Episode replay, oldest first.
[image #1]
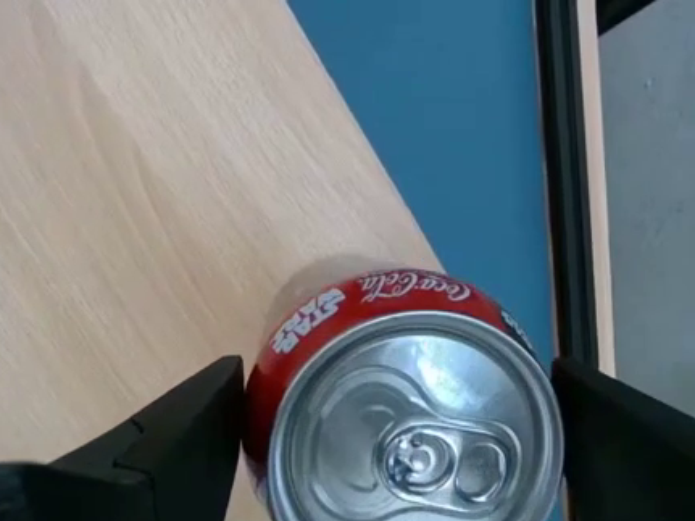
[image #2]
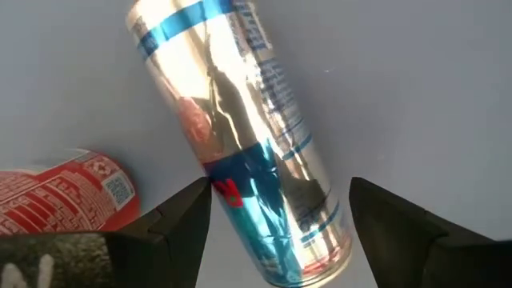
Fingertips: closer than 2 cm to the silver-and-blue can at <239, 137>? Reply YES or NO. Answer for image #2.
NO
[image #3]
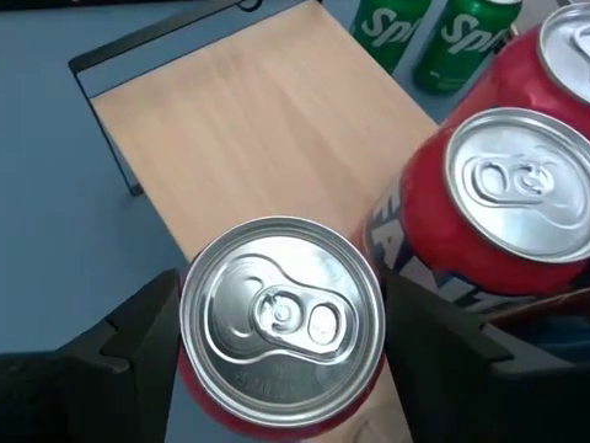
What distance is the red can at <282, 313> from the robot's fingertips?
Looks like 1.3 cm.
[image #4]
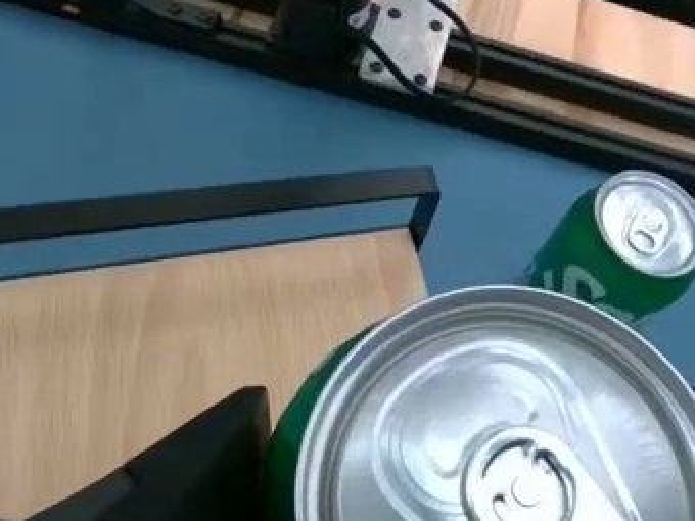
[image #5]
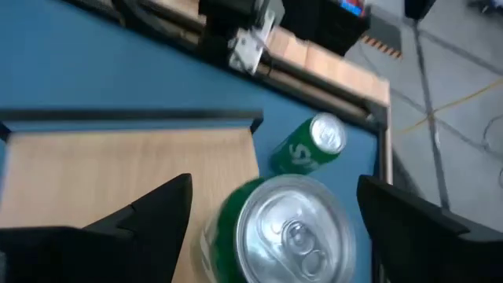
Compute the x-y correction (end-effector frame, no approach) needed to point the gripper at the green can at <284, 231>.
It needs 0.2 cm right and 1.6 cm down.
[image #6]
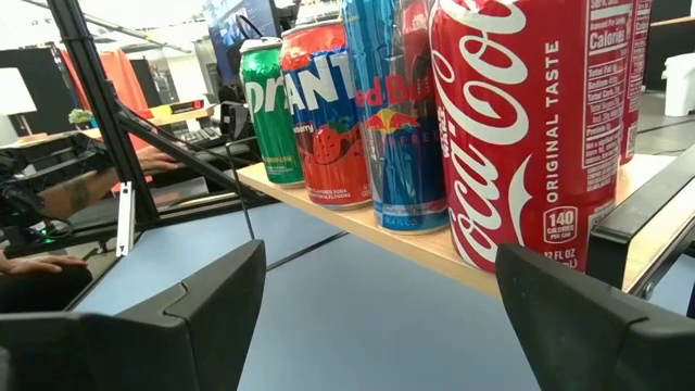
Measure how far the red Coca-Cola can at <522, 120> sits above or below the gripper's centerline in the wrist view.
You need 3.5 cm up.
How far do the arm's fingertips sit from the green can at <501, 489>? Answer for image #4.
About 2.6 cm from the green can at <501, 489>.
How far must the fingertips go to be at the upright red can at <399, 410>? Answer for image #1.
About 2.1 cm from the upright red can at <399, 410>.
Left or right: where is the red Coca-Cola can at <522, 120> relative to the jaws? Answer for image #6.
Looks like right.
